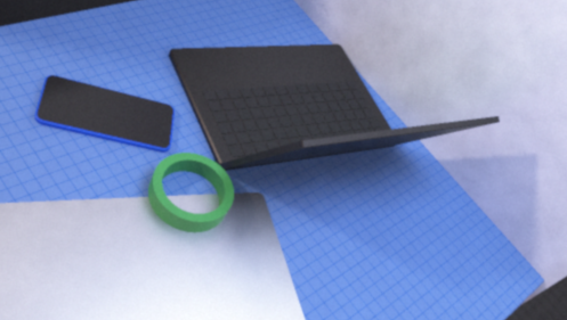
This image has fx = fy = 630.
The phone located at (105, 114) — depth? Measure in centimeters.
About 77.1 centimeters
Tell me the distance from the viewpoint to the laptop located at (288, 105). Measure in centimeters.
About 90.3 centimeters
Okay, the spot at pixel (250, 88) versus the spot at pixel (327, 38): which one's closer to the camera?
The spot at pixel (250, 88)
